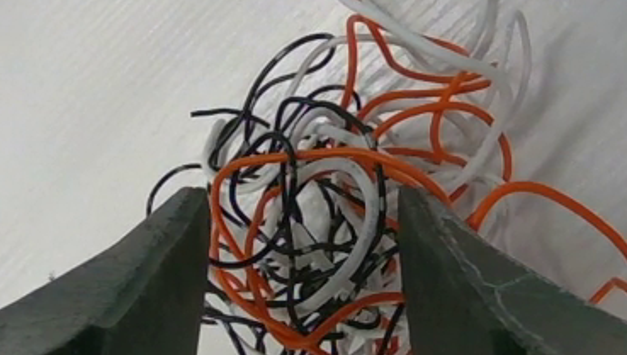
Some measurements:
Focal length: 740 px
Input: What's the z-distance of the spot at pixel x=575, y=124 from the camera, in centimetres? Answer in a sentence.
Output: The distance between the lens and the spot at pixel x=575, y=124 is 19.1 cm.
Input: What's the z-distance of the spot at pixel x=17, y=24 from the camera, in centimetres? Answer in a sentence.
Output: The distance between the lens and the spot at pixel x=17, y=24 is 25.8 cm.
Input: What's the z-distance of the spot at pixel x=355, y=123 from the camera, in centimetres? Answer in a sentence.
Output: The distance between the lens and the spot at pixel x=355, y=123 is 19.8 cm.
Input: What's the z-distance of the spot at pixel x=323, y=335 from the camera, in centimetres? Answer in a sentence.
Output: The distance between the lens and the spot at pixel x=323, y=335 is 19.3 cm.
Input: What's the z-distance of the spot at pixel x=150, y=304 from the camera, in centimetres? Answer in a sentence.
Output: The distance between the lens and the spot at pixel x=150, y=304 is 9.6 cm.
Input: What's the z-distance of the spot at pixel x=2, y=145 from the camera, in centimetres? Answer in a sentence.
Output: The distance between the lens and the spot at pixel x=2, y=145 is 26.1 cm.
